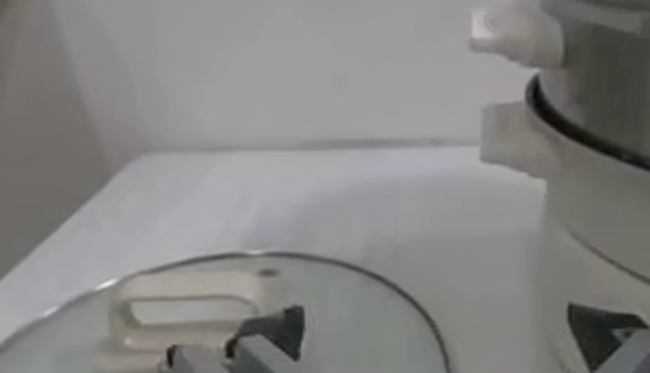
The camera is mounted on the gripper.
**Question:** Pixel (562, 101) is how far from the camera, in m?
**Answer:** 0.315 metres

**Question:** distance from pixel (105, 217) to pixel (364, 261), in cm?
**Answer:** 26.3 centimetres

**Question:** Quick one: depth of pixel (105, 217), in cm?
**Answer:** 63.3 centimetres

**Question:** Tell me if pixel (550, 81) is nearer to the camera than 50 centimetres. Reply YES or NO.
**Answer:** YES

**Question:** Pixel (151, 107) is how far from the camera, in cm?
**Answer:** 76.7 centimetres

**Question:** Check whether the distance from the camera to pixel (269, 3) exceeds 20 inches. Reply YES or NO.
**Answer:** YES

